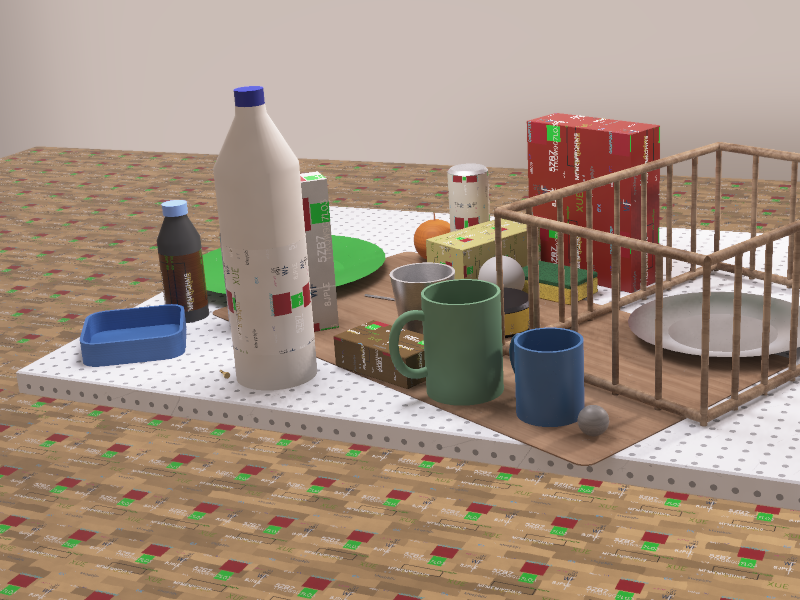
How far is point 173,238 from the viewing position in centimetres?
150.9

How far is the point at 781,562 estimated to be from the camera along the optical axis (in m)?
2.673

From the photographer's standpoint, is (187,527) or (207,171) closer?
(187,527)

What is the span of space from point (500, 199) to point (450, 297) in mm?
4375

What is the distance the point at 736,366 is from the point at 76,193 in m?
5.425

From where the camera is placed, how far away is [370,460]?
3.248m

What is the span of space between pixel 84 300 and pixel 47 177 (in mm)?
2194

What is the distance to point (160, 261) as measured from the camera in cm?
152.9

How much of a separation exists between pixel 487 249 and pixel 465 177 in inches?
4.48

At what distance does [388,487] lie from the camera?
3102 mm

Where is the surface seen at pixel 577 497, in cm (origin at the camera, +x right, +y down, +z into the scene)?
(42.2, 47.0, 299.6)

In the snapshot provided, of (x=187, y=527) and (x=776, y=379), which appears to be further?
(x=187, y=527)

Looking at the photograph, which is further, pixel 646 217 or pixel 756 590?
pixel 756 590

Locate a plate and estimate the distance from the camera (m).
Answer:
(689,324), 1.419 m

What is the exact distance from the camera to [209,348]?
145.5 centimetres

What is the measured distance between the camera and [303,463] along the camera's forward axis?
325.5cm

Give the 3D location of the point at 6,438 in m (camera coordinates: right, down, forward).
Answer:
(-1.099, 0.387, 3.515)

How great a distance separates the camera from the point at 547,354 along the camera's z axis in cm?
117.3

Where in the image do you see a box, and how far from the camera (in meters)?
(585, 158), 1.540 meters
